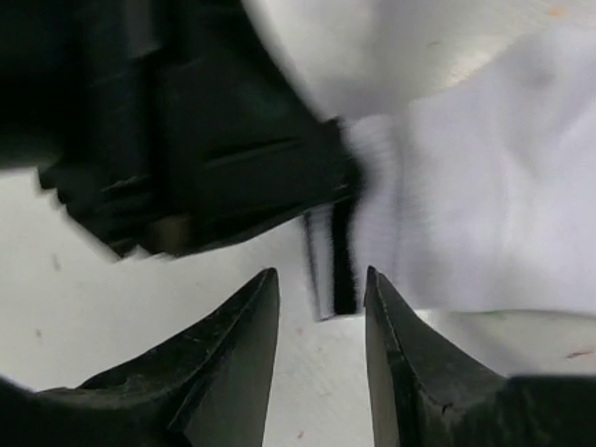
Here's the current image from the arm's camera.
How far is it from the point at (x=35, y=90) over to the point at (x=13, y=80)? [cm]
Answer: 0.4 centimeters.
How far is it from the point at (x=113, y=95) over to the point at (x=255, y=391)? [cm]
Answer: 6.9 centimeters.
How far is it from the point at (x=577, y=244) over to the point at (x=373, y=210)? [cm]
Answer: 7.2 centimeters.
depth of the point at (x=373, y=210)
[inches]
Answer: 7.8 inches.
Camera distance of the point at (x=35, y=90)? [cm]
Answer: 11.7 centimeters.
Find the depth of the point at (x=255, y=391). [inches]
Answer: 4.4 inches.
